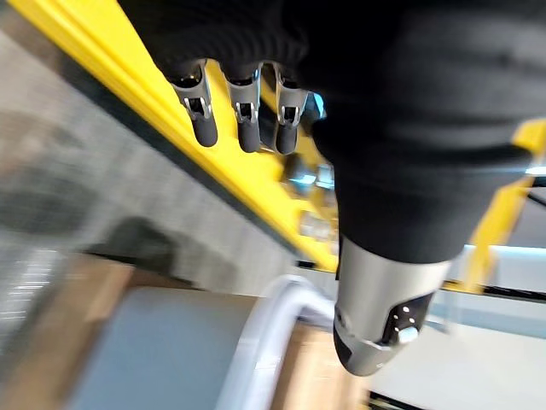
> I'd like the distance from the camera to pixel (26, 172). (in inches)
15.9 inches
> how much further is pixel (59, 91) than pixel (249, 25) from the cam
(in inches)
15.1 inches
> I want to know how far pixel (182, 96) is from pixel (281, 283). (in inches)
7.5 inches
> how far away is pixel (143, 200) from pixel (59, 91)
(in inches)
9.3 inches
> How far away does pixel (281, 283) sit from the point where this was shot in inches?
10.2 inches
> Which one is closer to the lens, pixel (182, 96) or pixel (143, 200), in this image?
pixel (182, 96)
